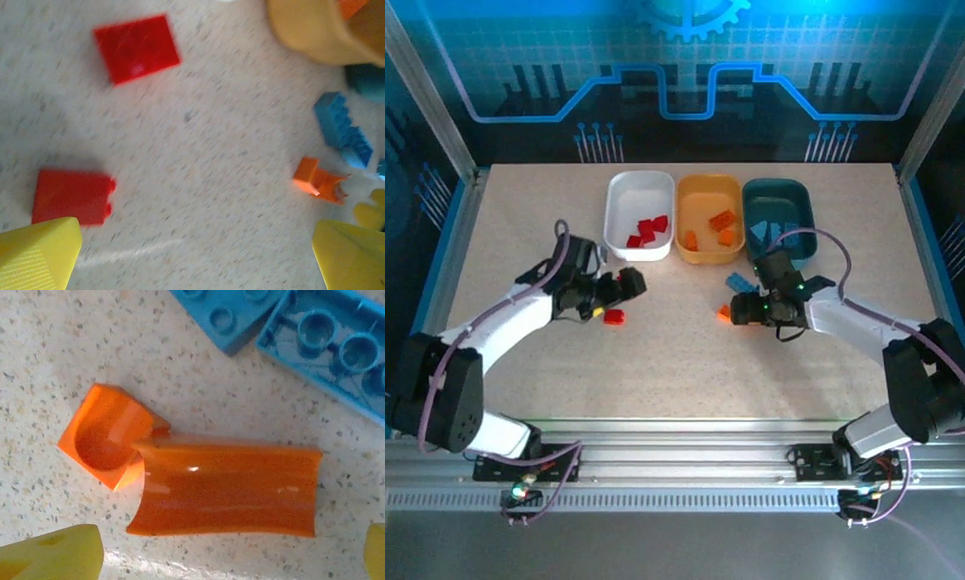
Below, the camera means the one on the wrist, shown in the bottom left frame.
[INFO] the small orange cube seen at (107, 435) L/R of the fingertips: left
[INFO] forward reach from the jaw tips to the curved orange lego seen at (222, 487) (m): 0.026
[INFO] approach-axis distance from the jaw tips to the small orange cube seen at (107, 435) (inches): 1.9
